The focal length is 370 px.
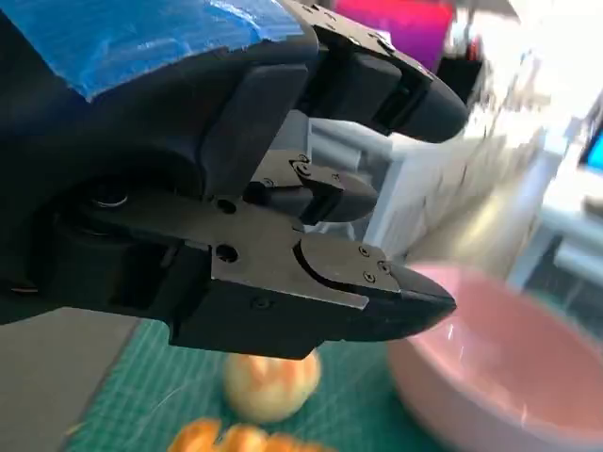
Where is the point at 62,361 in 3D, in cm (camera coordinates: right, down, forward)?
(-18.6, 10.4, 28.6)

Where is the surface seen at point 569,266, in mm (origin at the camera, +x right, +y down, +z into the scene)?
(715, 103, 971)

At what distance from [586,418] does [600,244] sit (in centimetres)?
81.3

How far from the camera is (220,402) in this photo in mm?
292

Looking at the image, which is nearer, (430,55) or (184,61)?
(184,61)

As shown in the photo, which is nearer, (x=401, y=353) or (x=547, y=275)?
(x=401, y=353)

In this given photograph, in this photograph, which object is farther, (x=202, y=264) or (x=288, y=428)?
(x=288, y=428)

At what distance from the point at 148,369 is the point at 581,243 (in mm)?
1062

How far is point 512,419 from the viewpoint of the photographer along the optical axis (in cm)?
23.0

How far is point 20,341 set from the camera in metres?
0.291

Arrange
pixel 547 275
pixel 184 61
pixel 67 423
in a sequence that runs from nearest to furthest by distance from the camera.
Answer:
pixel 184 61
pixel 67 423
pixel 547 275

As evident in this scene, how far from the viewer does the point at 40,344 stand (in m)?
0.293

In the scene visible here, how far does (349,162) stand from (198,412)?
1.141 metres

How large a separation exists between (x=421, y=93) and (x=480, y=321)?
1.168 ft

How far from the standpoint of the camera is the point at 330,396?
32.4 centimetres

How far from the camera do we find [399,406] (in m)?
0.333

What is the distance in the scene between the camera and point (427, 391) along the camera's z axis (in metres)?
0.269

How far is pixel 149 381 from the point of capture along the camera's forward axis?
0.291 metres

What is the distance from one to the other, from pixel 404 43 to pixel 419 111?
1.333m

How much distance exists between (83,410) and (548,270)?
1.123 meters

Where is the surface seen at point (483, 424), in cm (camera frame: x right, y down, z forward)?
(12.2, 13.0, 24.2)

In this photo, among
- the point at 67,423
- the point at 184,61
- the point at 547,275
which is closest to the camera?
the point at 184,61

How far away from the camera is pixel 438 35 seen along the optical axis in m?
1.292
